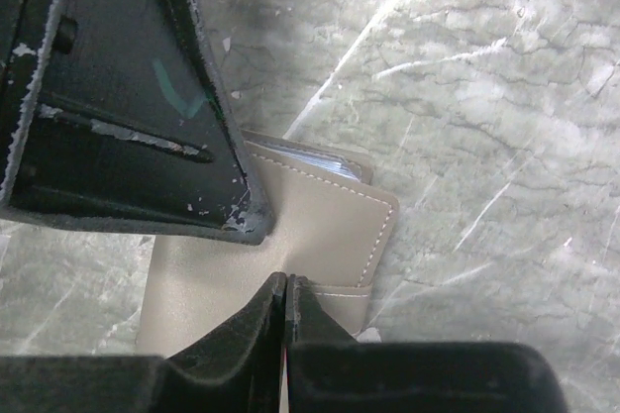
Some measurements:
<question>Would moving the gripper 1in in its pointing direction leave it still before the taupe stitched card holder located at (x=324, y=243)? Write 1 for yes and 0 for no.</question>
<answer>0</answer>
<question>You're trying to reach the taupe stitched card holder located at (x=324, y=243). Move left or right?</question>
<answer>right</answer>
